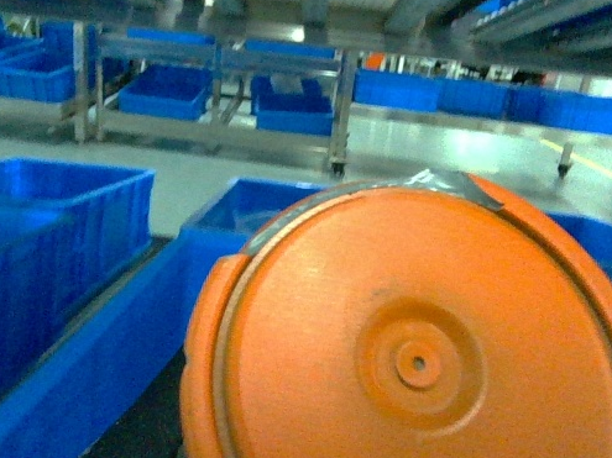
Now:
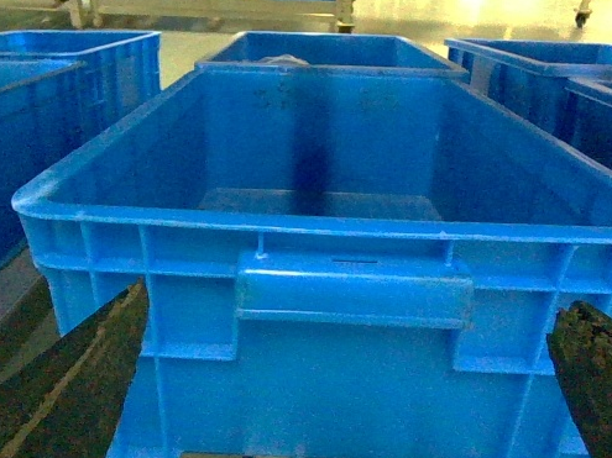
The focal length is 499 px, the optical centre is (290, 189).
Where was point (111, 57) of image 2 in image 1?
[100, 202]
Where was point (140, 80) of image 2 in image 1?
[127, 223]
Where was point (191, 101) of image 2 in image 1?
[170, 276]
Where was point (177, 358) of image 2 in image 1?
out of view
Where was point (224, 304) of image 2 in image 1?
out of view
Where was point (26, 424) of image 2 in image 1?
out of view
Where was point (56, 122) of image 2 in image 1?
[29, 282]
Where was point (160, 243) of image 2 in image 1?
out of view
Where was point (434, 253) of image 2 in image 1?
out of view
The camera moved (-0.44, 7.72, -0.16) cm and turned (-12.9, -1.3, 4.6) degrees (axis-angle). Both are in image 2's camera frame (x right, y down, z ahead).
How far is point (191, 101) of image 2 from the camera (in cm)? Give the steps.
Match in image 1: (170, 276)
Lens distortion: small
With the camera's turn undone = (170, 276) rotated by (12.9, 1.3, -4.6) degrees = (186, 171)
Disparity in y = 171 - 101 = 70 px
Pixels from centre = 171 - 189 = -18 px
Depth = (focal length * move down - pixels from centre * move ahead) / disparity = (499 * 7.72 - (-18) * (-0.16)) / 70 = (3852.28 - 2.88) / 70 = 3849.4 / 70 = 55.0 cm
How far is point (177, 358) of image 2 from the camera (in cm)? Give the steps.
Match in image 1: out of view, so can't triangulate
Estimated depth ≈ 25.0 cm
